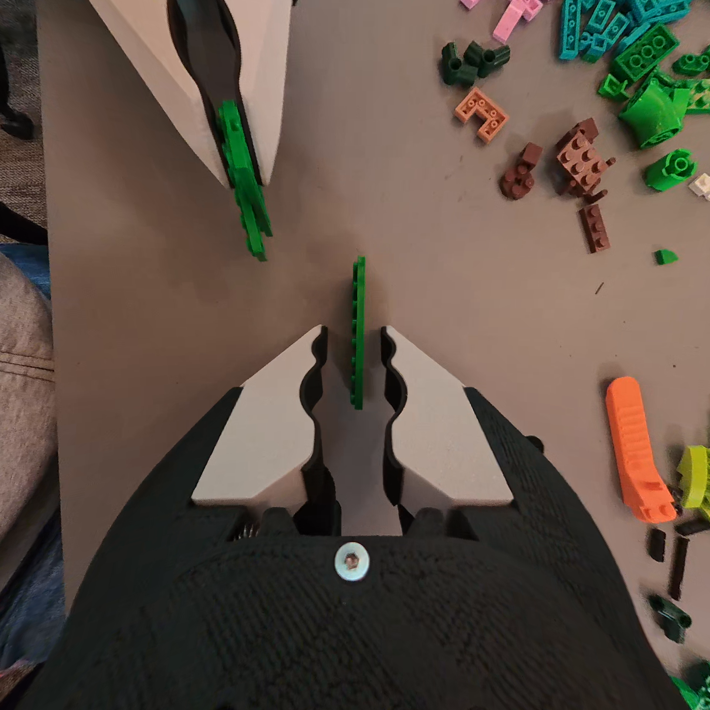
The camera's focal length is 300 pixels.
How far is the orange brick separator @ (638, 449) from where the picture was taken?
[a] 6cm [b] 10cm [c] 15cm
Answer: [c] 15cm
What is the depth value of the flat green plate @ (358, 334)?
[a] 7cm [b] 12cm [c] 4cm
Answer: [b] 12cm
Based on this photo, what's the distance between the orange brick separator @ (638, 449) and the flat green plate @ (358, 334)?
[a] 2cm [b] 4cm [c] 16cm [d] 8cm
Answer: [c] 16cm
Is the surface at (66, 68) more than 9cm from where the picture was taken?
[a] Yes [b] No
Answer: [a] Yes
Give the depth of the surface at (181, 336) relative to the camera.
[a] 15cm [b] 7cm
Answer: [a] 15cm
